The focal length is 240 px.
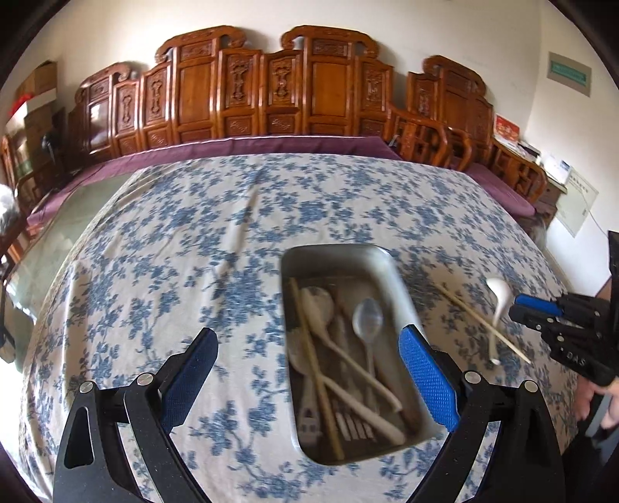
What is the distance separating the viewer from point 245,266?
0.30 meters

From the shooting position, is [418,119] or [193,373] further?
[418,119]

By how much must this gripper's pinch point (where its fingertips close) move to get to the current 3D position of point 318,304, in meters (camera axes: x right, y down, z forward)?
(0.010, 0.006, 0.105)

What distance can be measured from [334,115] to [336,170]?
763mm

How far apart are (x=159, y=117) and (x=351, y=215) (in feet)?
4.12

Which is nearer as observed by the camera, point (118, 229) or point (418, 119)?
point (118, 229)

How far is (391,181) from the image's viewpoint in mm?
510

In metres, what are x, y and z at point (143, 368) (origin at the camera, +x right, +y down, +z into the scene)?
(-0.175, 0.111, 0.188)

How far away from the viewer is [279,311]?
25.7 centimetres

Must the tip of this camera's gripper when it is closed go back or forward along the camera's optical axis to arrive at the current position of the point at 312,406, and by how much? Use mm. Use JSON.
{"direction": "forward", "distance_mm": 45}

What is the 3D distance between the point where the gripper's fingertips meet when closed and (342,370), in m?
0.11

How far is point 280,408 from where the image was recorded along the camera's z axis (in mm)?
183

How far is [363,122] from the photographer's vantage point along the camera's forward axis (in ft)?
3.55

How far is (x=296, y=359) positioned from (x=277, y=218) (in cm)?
23.8

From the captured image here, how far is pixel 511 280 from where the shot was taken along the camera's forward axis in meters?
0.31

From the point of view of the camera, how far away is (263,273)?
0.29 m

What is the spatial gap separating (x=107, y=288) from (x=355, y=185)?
1.612 ft

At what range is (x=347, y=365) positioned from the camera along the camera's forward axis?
0.708 ft

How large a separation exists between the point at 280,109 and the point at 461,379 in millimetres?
1267

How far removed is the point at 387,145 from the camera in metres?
1.04

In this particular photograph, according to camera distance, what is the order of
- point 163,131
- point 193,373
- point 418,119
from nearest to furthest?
point 193,373
point 418,119
point 163,131

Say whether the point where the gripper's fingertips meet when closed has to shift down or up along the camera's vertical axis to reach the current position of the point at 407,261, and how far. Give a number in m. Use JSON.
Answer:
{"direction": "up", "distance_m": 0.038}

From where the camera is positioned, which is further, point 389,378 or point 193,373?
point 389,378

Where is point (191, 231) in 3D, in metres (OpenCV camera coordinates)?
(-0.188, -0.051, 0.344)

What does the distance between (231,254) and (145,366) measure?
18.3 cm

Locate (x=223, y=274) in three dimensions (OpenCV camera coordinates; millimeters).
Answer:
(-109, 15, 286)

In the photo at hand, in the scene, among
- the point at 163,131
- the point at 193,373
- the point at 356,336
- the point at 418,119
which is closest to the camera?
the point at 193,373
